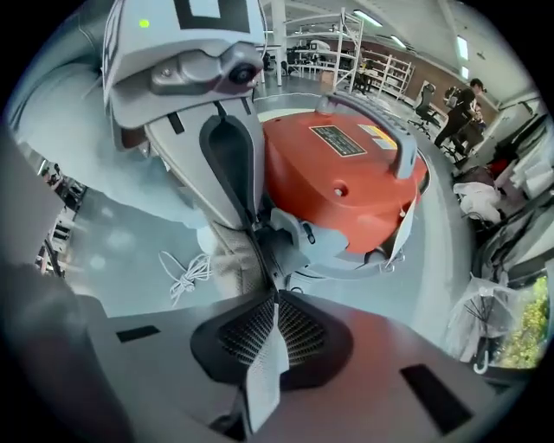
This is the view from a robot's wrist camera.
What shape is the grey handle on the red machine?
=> It is a long bar that curves down at the end.
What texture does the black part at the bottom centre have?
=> It is covered in a grid of small bumps.
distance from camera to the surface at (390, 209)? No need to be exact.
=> 11 centimetres.
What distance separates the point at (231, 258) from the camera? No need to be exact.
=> 13 centimetres.
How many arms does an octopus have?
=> Eight.
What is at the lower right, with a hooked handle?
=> A clear umbrella.
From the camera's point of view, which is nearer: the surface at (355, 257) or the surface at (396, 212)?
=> The surface at (396, 212).
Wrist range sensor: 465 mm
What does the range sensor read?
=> 465 mm
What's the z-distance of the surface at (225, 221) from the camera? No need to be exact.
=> 12 centimetres.
